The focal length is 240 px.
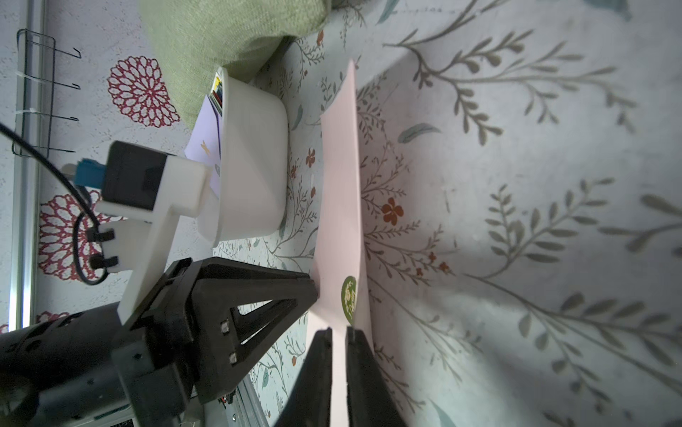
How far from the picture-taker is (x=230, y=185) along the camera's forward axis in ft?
0.646

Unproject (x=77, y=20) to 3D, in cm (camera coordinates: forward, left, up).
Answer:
(55.4, 60.7, 41.0)

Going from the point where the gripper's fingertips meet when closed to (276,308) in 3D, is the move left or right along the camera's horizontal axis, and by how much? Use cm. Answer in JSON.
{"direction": "left", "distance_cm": 4.6}

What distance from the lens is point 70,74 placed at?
0.551 meters

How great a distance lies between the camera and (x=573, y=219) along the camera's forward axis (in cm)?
7.0

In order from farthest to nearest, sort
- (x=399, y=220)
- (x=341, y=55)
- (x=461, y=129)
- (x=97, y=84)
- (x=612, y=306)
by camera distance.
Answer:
(x=97, y=84), (x=341, y=55), (x=399, y=220), (x=461, y=129), (x=612, y=306)

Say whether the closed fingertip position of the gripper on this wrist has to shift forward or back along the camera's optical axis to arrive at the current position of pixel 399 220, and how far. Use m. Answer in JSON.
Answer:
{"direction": "forward", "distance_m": 0.029}

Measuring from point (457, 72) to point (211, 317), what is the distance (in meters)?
0.168

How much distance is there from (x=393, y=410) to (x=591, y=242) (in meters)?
0.070

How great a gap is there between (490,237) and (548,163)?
0.093 ft

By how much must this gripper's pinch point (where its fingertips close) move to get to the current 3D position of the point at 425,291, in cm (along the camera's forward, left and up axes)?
(1.5, -4.0, 1.5)

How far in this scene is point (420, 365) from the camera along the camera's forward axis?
0.111 metres

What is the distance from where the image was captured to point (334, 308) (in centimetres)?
15.5

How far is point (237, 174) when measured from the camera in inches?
7.90

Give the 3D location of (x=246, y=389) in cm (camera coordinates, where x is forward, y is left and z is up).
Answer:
(34.7, 13.4, -24.4)

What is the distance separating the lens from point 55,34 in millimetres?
533

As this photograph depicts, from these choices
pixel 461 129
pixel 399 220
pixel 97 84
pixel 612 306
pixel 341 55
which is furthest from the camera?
pixel 97 84

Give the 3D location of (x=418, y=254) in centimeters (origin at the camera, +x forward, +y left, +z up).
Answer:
(11.4, -3.9, -2.0)

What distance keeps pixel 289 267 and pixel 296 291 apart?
0.076 meters

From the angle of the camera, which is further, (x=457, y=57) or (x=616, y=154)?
(x=457, y=57)

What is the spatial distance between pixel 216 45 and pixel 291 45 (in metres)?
0.089

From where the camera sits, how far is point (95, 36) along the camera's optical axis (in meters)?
0.573

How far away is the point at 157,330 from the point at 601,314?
17.5 cm

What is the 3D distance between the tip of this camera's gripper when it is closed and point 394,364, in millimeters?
47

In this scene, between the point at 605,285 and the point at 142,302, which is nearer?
the point at 605,285

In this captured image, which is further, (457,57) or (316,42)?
(316,42)

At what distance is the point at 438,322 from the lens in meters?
0.105
